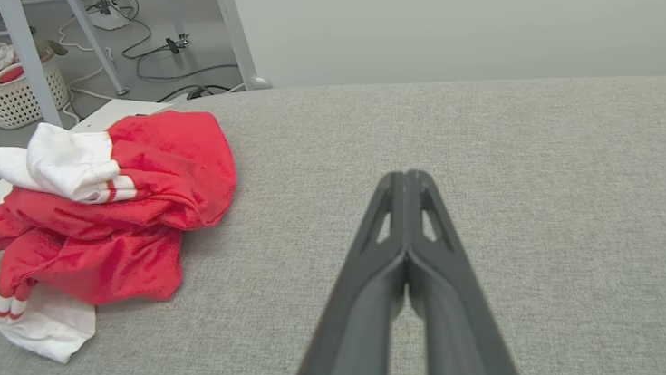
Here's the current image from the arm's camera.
Checking: how far is the point at 215,105 from the point at 14,165? (Unit: mm) Roughly is fine.
Approximately 200 mm

What is the distance between the camera and the point at 14,165? (Unit: mm) Roughly is fine.
Approximately 319 mm

Assess if the point at 215,105 is at a larger distance from the camera than the point at 126,140. (yes/no)
Yes

Less than 530 mm from the camera: is that where the point at 431,94 is? (yes/no)
Yes

Would you say the point at 496,149 lies more than 800 mm from where the camera is? (yes/no)
No

What distance separates the point at 159,373 from the camera? (Unit: mm) Roughly is fine.
Approximately 253 mm

how far away is the point at 81,194 from the camera in this shot
(Unit: mm) Roughly is fine.
Approximately 261 mm

